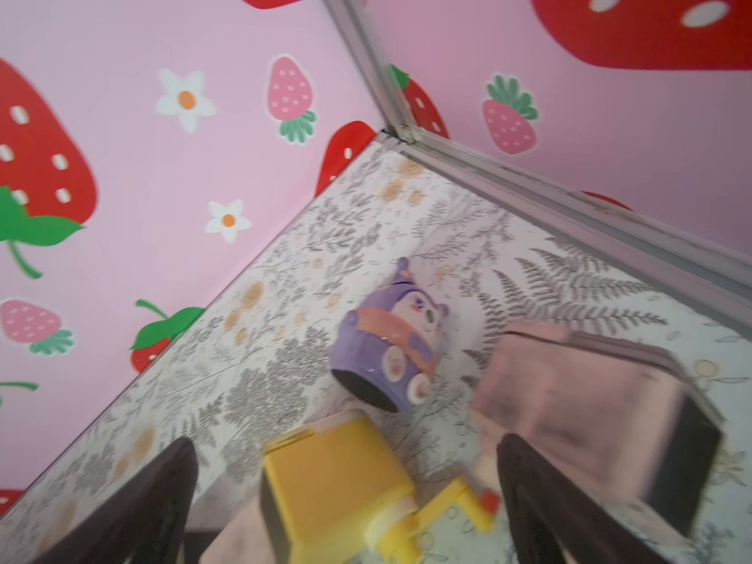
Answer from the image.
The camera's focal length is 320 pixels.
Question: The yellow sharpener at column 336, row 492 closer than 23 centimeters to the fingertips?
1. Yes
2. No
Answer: 1. Yes

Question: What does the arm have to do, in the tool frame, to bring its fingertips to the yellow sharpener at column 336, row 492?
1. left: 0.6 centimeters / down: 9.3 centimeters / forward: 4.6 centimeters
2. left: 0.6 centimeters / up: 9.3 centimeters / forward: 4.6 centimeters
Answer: 1. left: 0.6 centimeters / down: 9.3 centimeters / forward: 4.6 centimeters

